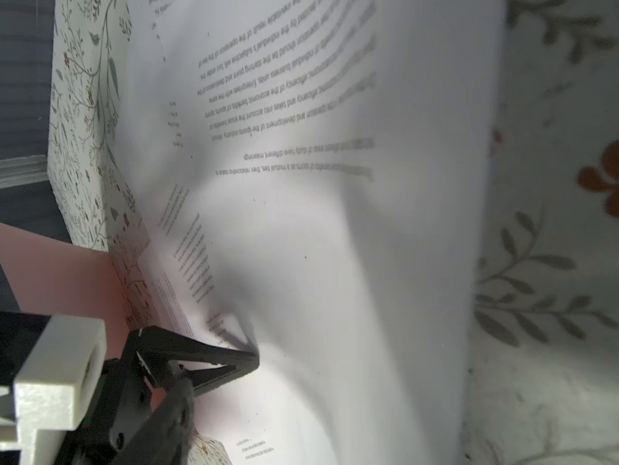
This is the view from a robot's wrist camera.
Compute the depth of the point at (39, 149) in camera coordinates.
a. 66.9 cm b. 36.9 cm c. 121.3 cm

a

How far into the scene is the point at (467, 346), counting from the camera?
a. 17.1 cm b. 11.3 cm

b

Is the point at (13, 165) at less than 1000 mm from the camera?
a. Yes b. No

a

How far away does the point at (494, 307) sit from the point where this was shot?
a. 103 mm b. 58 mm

a

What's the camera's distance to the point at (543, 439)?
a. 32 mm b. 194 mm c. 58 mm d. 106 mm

d

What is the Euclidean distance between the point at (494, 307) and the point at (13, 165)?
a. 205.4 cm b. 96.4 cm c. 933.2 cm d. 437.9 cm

b

